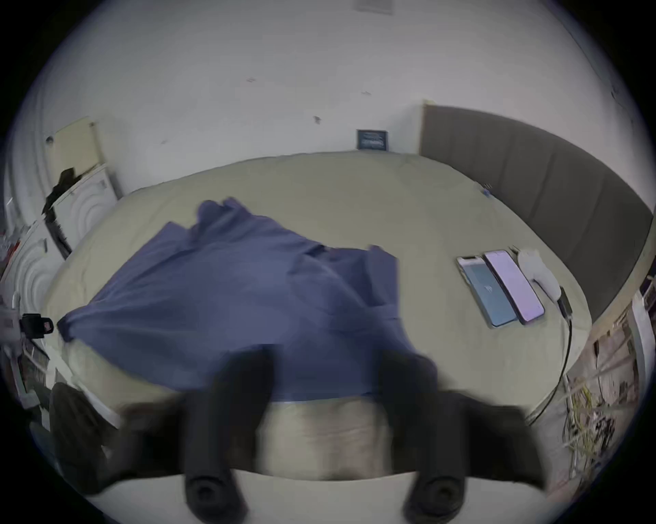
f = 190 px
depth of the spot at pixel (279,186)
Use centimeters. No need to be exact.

Around 64 cm.

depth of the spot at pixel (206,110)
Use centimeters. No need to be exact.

Around 72 cm.

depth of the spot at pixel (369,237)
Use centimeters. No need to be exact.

Around 40 cm.

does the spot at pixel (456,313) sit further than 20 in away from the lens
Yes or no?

No.

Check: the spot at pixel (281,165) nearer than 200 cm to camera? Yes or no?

Yes.

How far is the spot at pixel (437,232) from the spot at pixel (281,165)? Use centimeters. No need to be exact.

Around 82 cm.

